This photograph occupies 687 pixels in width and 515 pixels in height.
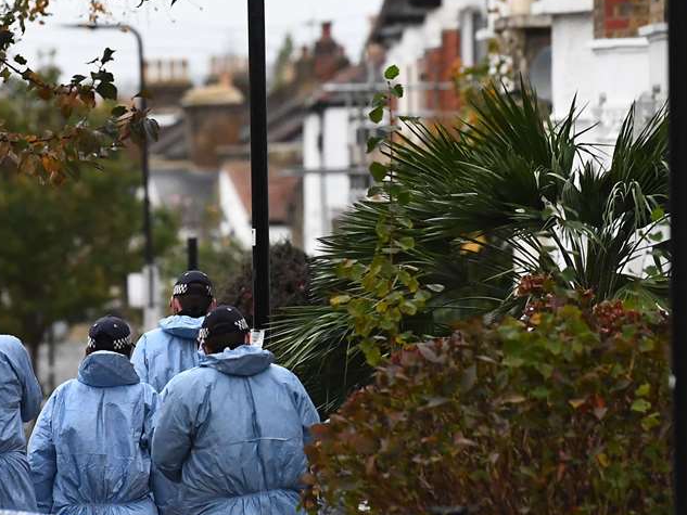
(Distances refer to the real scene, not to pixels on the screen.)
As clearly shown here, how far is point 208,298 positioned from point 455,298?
3.64 m

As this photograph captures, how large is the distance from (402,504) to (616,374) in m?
1.19

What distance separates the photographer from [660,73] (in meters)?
33.6

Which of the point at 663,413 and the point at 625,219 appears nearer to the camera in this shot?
the point at 663,413

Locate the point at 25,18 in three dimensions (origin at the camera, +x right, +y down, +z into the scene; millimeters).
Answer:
(-1782, -1338, 27796)

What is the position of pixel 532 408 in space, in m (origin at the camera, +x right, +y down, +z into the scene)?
(0.61, 0.49, 16.19)

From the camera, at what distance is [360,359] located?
76.4 feet

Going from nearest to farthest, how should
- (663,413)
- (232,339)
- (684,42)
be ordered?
(684,42) < (663,413) < (232,339)

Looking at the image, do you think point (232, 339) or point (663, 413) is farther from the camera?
point (232, 339)

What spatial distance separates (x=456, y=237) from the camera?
73.5ft

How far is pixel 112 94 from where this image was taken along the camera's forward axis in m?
19.6

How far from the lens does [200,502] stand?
805 inches

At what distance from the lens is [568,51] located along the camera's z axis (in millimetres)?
43137

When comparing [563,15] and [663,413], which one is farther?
[563,15]

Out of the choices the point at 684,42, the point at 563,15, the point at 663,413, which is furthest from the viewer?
the point at 563,15

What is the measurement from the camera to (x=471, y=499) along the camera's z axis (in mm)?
16499

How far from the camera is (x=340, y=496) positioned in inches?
690

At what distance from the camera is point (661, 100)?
32133mm

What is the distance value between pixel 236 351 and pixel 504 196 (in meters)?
2.51

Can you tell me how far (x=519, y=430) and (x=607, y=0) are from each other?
22.2 metres

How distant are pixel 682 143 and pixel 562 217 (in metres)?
10.2

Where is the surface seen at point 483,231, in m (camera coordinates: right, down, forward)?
(0.63, -0.12, 22.35)

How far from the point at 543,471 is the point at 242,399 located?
4309 millimetres
